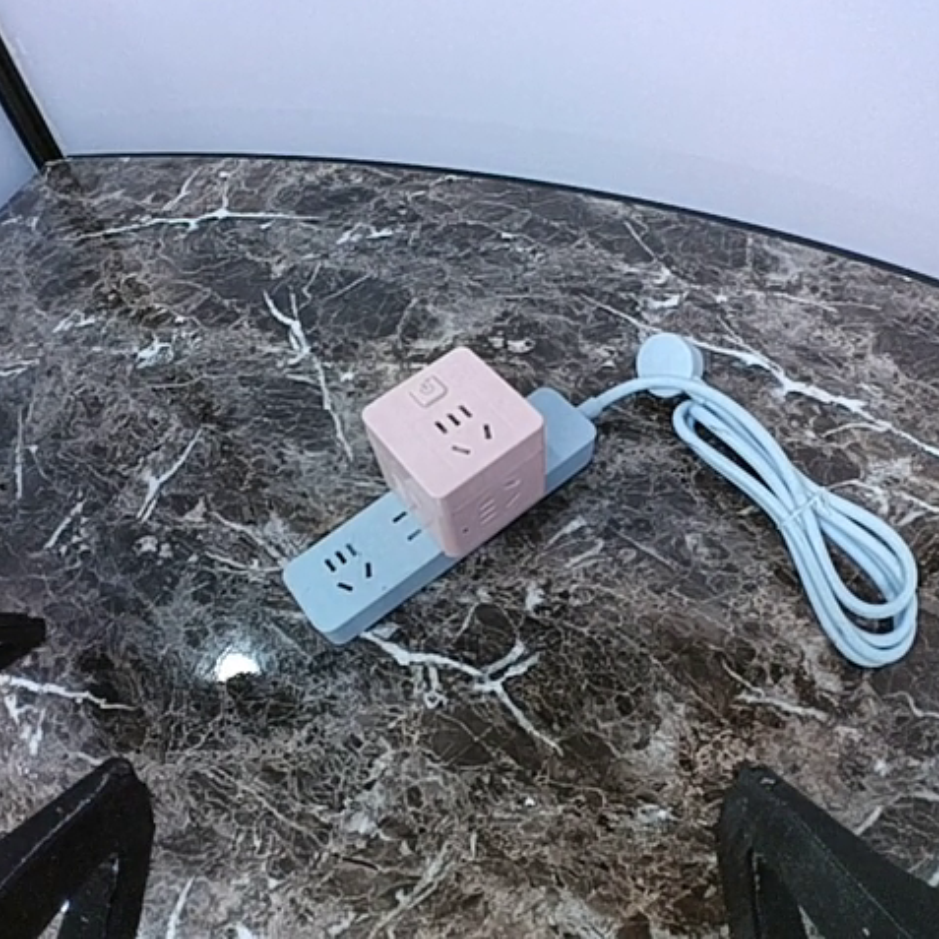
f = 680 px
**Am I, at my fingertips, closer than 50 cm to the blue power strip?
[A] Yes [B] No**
[A] Yes

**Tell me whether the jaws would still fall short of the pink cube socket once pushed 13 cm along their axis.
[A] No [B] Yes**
[B] Yes

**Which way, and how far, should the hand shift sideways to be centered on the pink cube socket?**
Right 0.8 cm

